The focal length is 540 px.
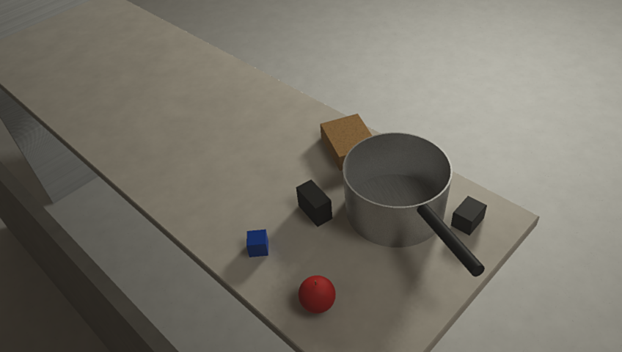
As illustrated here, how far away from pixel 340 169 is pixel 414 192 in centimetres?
16.7

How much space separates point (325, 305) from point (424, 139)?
14.93 inches

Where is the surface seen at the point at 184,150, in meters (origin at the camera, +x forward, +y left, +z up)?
(1.245, 0.293, 0.059)

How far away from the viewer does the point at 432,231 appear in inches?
39.51

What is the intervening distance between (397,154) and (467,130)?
1240mm

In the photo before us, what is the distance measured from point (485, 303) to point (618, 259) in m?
0.478

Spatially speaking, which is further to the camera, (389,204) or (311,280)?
(389,204)

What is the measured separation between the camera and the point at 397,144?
1.078 metres

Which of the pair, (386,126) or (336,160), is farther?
(386,126)

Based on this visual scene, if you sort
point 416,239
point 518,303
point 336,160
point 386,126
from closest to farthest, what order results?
point 416,239
point 336,160
point 518,303
point 386,126

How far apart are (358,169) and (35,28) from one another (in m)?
1.254

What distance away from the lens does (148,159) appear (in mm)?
1232

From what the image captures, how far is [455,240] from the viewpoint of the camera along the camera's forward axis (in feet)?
2.759

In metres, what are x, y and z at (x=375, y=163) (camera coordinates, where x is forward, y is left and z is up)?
(1.109, -0.132, 0.025)

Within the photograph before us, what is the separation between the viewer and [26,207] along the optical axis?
82.8 cm

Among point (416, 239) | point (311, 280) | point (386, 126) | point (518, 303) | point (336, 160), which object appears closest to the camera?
point (311, 280)

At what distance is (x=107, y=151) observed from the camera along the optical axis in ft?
4.144

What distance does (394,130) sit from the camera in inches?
89.22

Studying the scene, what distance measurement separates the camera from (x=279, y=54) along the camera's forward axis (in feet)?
9.019

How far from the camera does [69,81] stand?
148.9 cm

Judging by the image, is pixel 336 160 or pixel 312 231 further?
pixel 336 160

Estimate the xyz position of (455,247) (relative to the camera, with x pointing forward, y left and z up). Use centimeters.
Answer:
(83.1, -22.4, -11.1)

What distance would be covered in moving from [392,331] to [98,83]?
1057 mm
